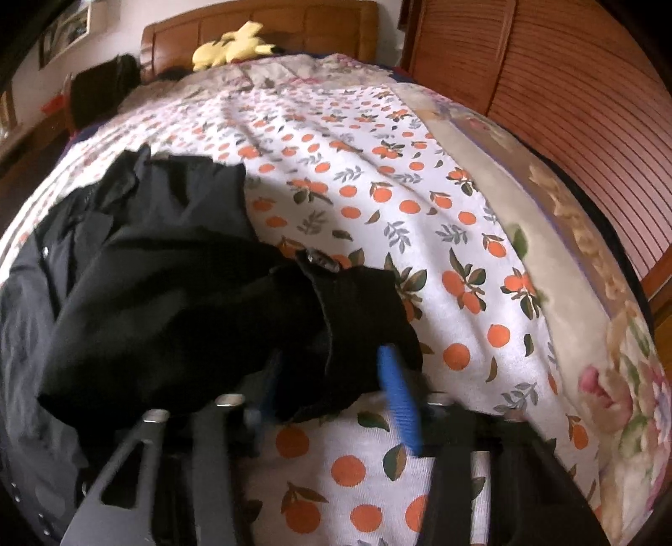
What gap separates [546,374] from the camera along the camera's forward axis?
0.138 metres

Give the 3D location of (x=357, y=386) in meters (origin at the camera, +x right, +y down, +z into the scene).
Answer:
(0.011, 0.055, 0.133)

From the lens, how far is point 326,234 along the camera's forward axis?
23.9 centimetres

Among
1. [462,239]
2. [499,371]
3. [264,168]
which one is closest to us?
[499,371]

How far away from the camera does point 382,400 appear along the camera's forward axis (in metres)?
0.152

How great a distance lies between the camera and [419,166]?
12.26 inches

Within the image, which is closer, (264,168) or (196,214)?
(196,214)

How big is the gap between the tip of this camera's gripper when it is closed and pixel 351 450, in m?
0.064

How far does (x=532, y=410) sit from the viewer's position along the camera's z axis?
128 mm

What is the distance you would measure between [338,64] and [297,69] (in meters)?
0.234

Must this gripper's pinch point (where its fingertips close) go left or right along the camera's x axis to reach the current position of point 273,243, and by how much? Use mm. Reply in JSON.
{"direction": "left", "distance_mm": 57}

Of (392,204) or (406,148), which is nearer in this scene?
(392,204)

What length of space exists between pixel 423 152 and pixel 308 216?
0.216 metres

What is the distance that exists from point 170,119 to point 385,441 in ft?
2.695

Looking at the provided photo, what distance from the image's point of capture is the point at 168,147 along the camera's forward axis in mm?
367

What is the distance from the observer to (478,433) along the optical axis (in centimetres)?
6.2

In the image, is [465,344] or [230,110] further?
[230,110]

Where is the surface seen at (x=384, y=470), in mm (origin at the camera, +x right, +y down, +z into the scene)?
(29, 112, 125)

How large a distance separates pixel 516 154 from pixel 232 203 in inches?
18.06

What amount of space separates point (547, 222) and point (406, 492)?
1.095ft

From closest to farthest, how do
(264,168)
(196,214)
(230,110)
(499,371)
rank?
(499,371)
(196,214)
(264,168)
(230,110)

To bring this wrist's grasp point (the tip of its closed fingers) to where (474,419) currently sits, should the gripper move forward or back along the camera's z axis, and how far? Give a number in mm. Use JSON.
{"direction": "back", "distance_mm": 65}

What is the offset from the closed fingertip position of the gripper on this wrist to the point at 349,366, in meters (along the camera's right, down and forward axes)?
(0.005, 0.006, 0.001)

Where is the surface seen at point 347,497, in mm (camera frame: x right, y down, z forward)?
(6, 125, 114)

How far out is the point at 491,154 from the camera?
1.060ft

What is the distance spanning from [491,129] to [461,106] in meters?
0.148

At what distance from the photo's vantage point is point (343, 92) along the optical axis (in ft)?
1.943
